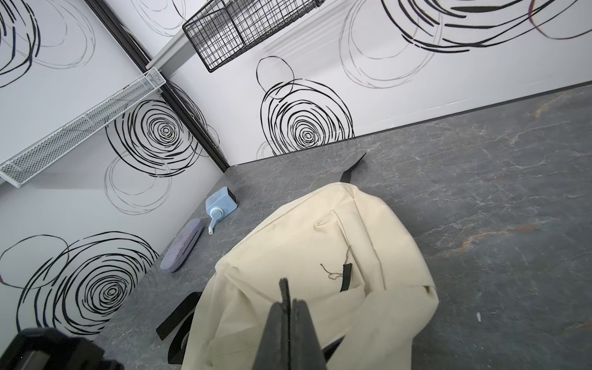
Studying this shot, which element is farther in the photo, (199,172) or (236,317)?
(199,172)

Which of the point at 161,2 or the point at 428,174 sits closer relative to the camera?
the point at 428,174

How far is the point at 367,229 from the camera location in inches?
12.80

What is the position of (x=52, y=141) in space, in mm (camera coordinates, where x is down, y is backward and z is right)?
(-102, -546, -609)

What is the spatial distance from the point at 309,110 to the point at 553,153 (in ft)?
1.643

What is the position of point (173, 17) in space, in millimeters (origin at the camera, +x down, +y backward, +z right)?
(-445, -634, -349)

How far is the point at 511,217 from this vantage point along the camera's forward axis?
11.94 inches

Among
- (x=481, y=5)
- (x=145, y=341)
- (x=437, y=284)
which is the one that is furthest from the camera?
(x=145, y=341)

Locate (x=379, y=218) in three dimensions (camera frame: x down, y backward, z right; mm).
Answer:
(43, -324, 116)

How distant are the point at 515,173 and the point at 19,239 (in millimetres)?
999

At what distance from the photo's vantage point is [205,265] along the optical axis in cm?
55.0

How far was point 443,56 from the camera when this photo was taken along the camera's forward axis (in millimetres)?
469

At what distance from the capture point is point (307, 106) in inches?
26.41

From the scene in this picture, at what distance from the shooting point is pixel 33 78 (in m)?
0.554

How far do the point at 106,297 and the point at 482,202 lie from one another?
2.981 ft

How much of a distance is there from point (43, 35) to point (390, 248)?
37.30 inches

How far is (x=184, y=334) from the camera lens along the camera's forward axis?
41.5 centimetres

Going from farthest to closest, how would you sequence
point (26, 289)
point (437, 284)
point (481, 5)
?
point (26, 289) → point (481, 5) → point (437, 284)

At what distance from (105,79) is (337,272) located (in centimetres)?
84.6

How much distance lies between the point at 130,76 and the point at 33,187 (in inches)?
15.78

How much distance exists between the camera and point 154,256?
2.441 feet

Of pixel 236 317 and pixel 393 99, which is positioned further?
pixel 393 99

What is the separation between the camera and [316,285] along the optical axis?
0.310 meters
